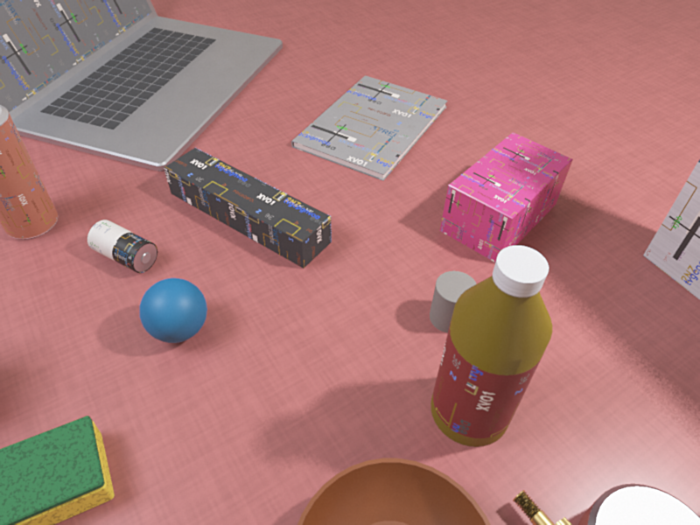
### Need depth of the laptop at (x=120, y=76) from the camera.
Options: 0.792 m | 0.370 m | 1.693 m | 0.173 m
0.792 m

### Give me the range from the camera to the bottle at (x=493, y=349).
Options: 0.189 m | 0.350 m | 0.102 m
0.350 m

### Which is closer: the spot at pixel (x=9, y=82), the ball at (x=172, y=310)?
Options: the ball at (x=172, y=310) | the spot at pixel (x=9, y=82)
the ball at (x=172, y=310)

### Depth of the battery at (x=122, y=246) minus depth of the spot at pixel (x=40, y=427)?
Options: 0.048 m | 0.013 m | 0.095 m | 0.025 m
0.095 m

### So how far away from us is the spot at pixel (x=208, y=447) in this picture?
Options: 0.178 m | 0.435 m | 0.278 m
0.435 m

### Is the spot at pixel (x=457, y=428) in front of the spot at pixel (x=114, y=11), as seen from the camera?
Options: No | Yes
Yes

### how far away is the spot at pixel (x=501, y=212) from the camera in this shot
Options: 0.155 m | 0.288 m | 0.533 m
0.533 m

